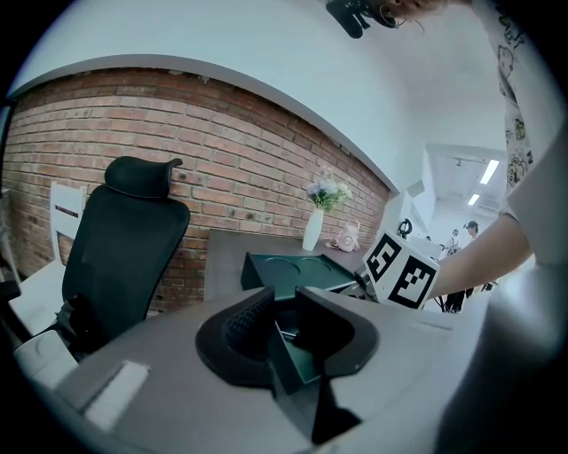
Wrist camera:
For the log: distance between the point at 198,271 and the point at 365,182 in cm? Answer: The actual distance between the point at 198,271 and the point at 365,182 is close to 137.1 cm.
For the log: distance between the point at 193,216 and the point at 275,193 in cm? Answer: The actual distance between the point at 193,216 and the point at 275,193 is close to 41.4 cm.
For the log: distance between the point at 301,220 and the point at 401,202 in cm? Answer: The actual distance between the point at 301,220 and the point at 401,202 is close to 129.8 cm.
